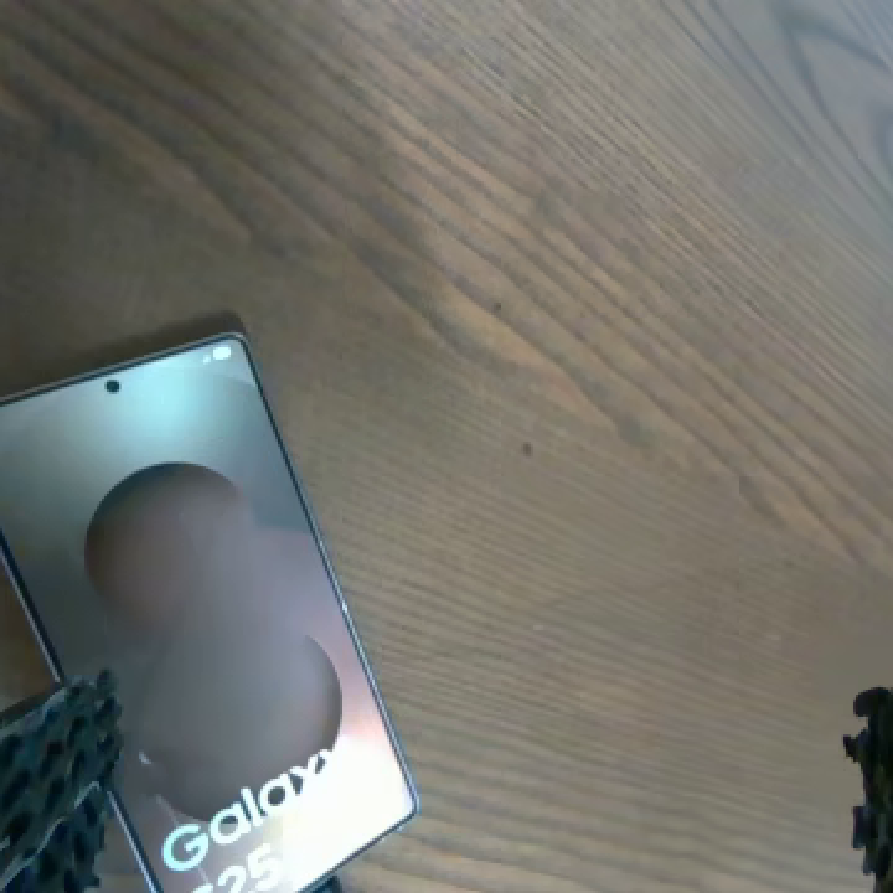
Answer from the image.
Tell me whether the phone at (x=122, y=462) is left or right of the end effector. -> Left.
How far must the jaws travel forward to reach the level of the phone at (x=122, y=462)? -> 4.6in.
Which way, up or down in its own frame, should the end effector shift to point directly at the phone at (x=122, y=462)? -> Down.
